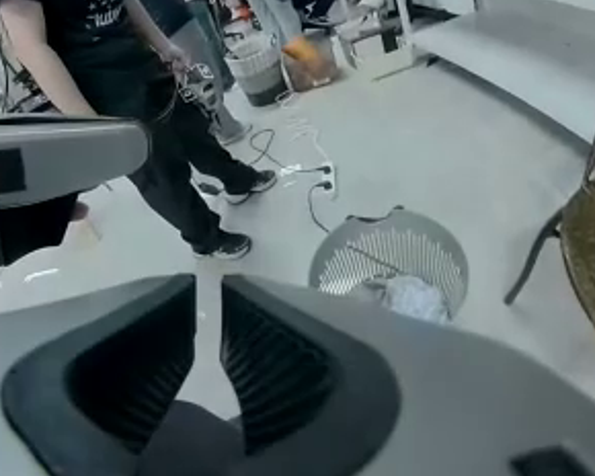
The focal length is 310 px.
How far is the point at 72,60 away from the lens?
58.3cm

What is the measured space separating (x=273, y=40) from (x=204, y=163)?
46.11 inches

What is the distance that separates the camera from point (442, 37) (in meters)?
1.590

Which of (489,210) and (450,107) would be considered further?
(450,107)

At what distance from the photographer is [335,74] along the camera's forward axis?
6.566 ft

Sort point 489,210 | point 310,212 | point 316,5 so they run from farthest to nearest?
point 316,5 > point 310,212 > point 489,210

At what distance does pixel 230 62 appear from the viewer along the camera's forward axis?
1.811 meters

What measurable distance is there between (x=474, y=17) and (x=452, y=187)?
4.470 ft

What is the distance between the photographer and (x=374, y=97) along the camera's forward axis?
68.18 inches

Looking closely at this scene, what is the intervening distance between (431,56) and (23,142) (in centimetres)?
232.7

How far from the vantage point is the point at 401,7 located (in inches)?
63.82

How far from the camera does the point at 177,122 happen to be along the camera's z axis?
100.6cm

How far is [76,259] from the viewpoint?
4.914 ft

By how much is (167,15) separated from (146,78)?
835 millimetres

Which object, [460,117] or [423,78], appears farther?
[423,78]

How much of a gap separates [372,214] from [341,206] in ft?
0.425

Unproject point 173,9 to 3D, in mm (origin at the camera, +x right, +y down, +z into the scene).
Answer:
(-603, -1167, 1211)

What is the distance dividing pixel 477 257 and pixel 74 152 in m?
1.097

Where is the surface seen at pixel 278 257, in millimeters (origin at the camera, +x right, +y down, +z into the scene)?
(-70, 73, 1203)

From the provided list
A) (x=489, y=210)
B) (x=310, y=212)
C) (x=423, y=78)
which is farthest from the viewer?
(x=423, y=78)

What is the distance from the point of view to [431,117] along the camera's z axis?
1.459m

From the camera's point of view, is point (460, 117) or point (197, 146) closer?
point (197, 146)

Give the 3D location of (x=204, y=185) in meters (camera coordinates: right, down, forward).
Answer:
(-0.480, -0.259, 1.564)
